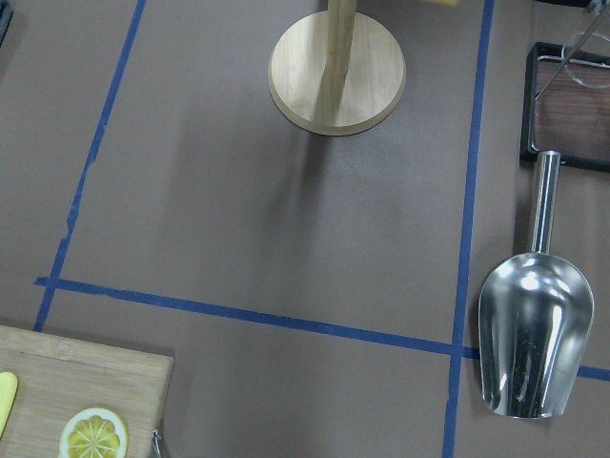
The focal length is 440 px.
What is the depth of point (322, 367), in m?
0.413
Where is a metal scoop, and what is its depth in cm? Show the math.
Location: (537, 298)
Edges: (536, 185), (536, 417)
Apparent size = 417 - 185 = 232 px
True size: about 20.5 cm
Depth = focal length * true size / apparent size = 440 * 20.5 / 232 = 38.9 cm
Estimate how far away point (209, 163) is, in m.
0.469
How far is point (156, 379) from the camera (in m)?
0.399
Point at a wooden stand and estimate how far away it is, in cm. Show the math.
Location: (337, 71)
Edges: (290, 119), (383, 26)
Apparent size = sqrt((383 - 290)^2 + (119 - 26)^2) = 132 px
True size: about 15.0 cm
Depth = focal length * true size / apparent size = 440 * 15.0 / 132 = 50.0 cm
